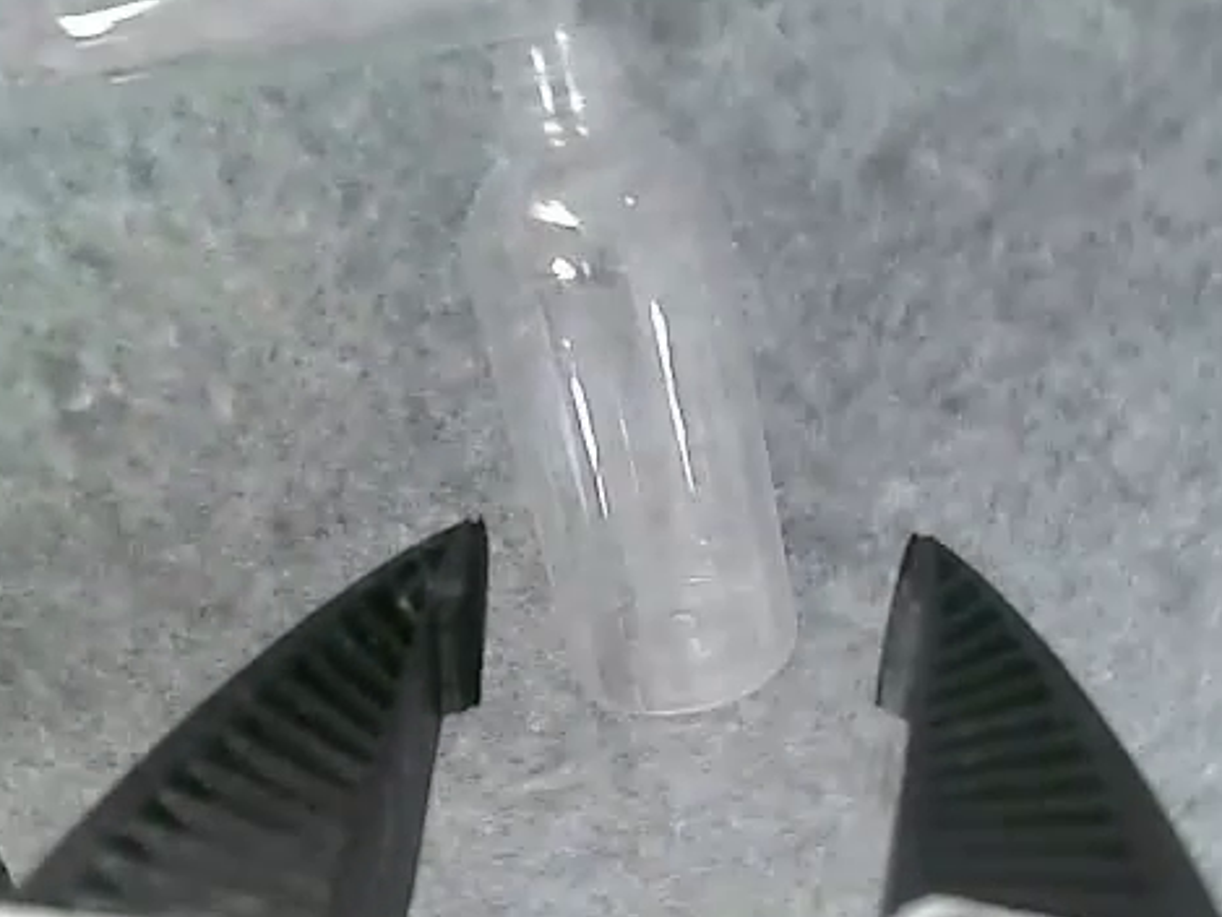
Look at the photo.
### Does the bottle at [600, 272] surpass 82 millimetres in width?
no

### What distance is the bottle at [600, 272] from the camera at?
Close to 217 millimetres.

